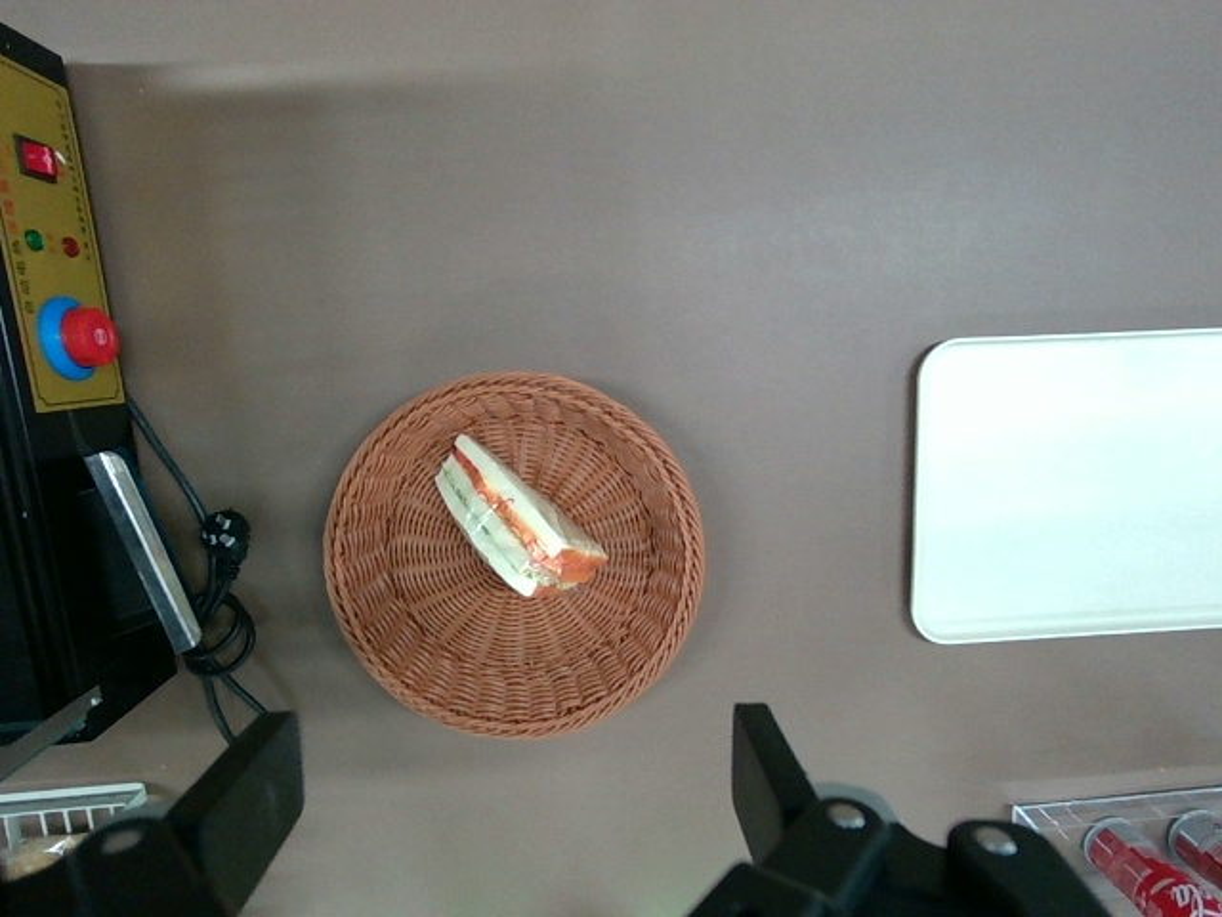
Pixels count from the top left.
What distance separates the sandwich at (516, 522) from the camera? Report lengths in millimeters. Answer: Approx. 516 mm
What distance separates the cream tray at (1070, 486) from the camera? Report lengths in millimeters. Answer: Approx. 636 mm
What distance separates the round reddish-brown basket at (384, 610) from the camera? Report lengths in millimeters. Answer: Approx. 603 mm
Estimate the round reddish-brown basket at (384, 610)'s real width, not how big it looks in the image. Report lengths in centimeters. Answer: Approx. 29.0 cm
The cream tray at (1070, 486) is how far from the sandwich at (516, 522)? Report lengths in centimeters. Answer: Approx. 47.7 cm
